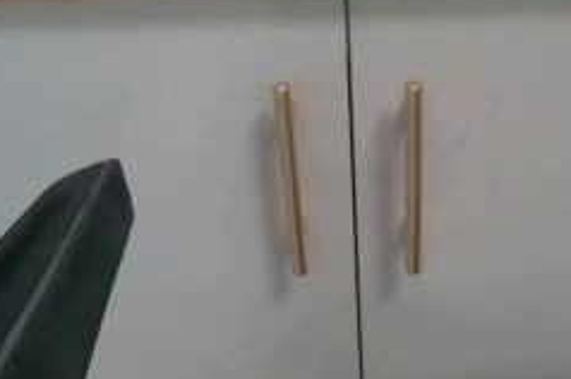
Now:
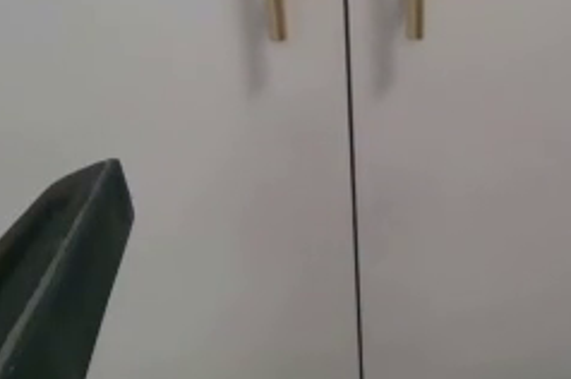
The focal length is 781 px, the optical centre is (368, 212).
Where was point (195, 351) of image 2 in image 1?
out of view
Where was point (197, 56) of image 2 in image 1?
[230, 272]
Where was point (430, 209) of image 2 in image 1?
out of view
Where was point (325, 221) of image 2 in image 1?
out of view
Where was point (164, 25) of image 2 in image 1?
[202, 250]
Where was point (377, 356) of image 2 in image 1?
out of view
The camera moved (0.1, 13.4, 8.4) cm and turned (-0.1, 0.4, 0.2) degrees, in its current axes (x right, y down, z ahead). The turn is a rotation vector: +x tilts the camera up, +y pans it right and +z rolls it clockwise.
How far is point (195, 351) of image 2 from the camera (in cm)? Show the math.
Same point in image 1: out of view, so can't triangulate
Estimated depth: about 60.5 cm
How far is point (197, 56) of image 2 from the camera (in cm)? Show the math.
Same point in image 1: (230, 272)
Lens distortion: small
Without the rotation = (230, 272) rotated by (0.1, -0.4, -0.2) degrees = (225, 271)
Shift in y = 271 - 56 = 215 px
Pixels from centre = 271 - 212 = 59 px
Depth = (focal length * move down - pixels from centre * move ahead) / shift = (781 * 13.4 - 59 * 8.4) / 215 = (10465.4 - 495.6) / 215 = 9969.8 / 215 = 46.4 cm
